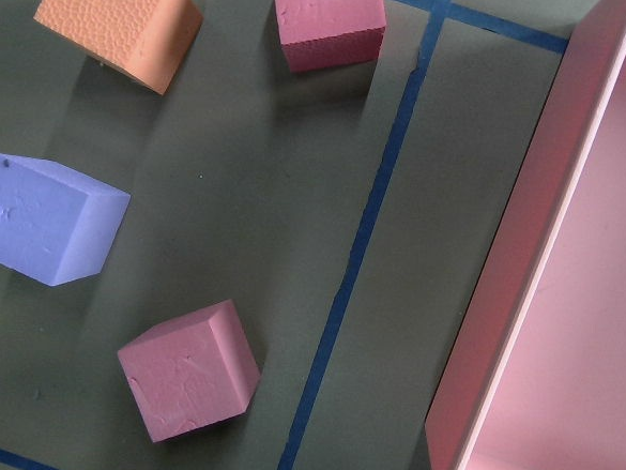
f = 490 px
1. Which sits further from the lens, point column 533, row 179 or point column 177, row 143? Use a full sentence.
Seen from the camera, of point column 177, row 143 and point column 533, row 179 the further one is point column 177, row 143.
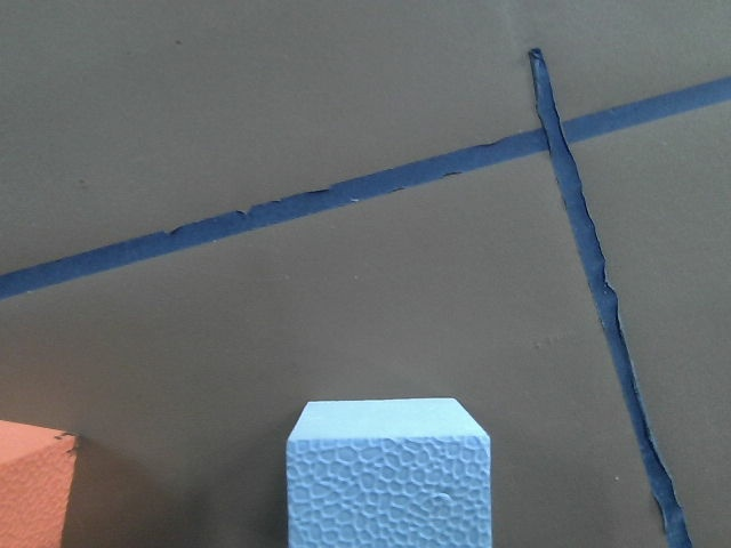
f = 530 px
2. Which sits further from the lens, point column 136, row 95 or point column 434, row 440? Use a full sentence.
Seen from the camera, of point column 434, row 440 and point column 136, row 95 the further one is point column 136, row 95.
